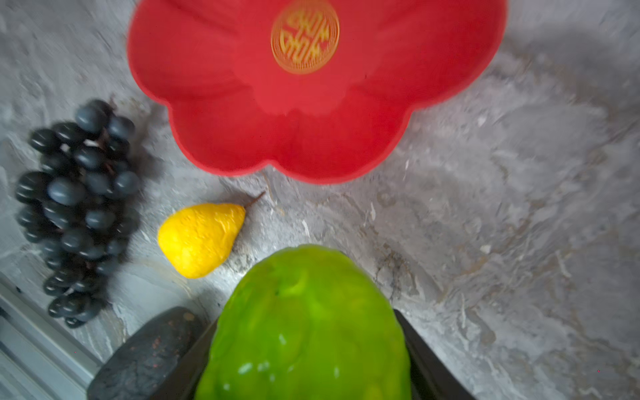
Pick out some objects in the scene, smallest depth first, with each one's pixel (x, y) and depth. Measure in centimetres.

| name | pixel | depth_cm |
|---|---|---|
| yellow pear | [196, 240] | 15.4 |
| black grape bunch | [74, 207] | 17.5 |
| red flower-shaped bowl | [316, 91] | 18.7 |

